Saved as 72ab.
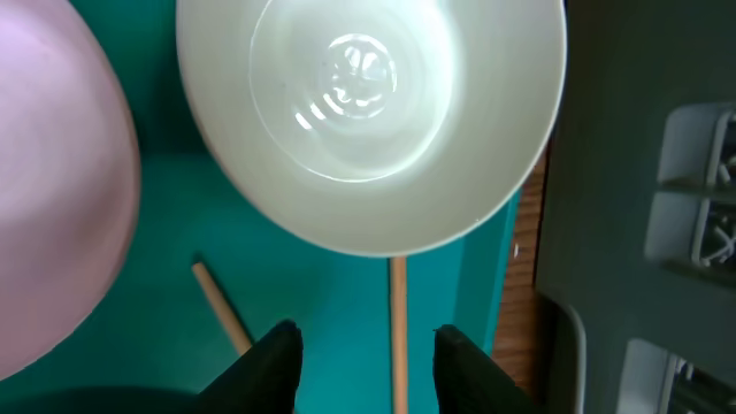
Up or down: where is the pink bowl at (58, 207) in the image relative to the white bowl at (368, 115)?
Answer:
down
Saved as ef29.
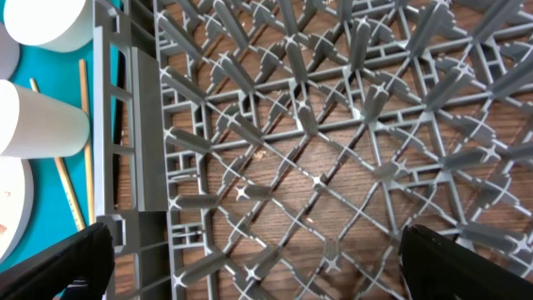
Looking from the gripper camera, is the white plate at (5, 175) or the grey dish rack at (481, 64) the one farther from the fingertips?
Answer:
the white plate
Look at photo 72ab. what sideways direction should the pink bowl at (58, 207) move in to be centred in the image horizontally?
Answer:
right
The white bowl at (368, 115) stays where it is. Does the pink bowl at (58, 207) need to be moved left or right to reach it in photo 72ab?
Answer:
right
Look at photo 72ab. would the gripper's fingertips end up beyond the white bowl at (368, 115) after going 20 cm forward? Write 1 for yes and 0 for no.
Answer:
1
